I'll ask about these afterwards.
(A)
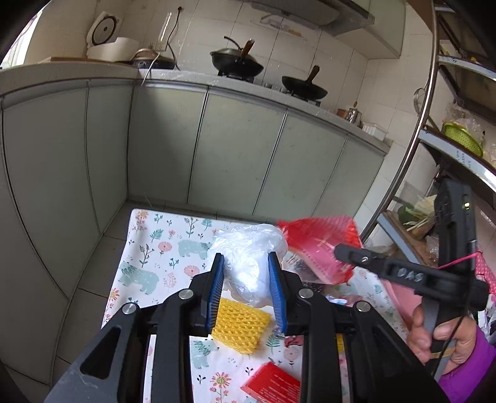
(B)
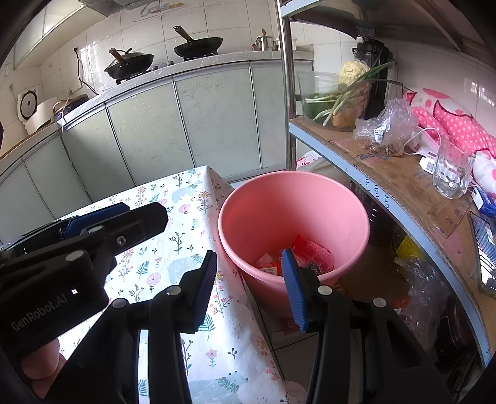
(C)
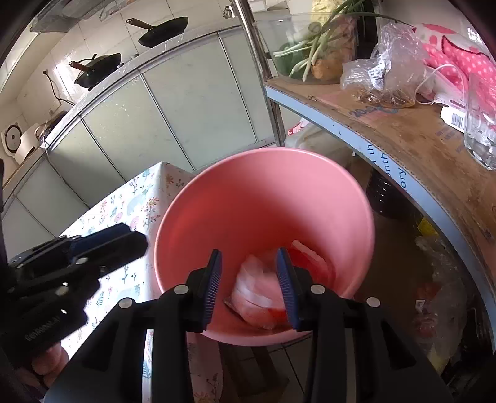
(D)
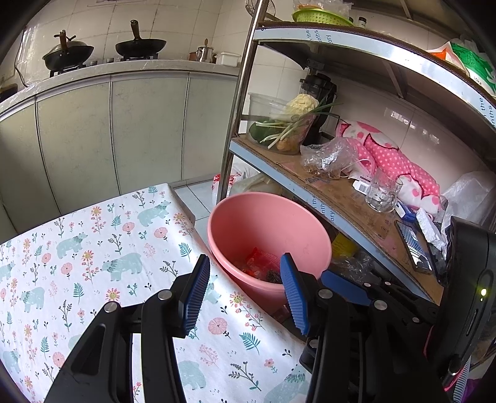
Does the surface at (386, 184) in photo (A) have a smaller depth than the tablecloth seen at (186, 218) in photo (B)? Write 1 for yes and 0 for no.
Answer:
0
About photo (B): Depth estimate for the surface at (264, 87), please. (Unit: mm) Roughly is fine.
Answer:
874 mm
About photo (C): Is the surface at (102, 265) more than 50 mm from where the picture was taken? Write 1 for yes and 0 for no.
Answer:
1
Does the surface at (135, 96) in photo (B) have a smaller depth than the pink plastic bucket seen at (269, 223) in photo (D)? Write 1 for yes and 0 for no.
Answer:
0
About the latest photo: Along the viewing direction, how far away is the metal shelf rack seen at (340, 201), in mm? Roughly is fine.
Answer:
391 mm
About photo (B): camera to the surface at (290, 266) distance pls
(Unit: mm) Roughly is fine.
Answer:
100 mm
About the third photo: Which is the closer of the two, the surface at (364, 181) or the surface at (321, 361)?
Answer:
the surface at (321, 361)
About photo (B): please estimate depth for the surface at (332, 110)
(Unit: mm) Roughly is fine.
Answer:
404 mm
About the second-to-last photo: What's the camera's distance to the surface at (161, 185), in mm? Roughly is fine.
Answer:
278 mm
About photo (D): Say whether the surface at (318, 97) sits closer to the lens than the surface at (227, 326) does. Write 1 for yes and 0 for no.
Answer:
0
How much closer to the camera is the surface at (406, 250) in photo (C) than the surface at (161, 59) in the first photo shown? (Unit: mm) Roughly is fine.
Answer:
293 mm
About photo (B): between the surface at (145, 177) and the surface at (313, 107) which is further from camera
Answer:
the surface at (145, 177)
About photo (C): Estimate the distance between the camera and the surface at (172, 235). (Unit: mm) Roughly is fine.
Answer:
211 mm
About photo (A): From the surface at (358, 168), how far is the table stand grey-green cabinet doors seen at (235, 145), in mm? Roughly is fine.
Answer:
772 mm
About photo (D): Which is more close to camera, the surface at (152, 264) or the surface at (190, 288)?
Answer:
the surface at (190, 288)
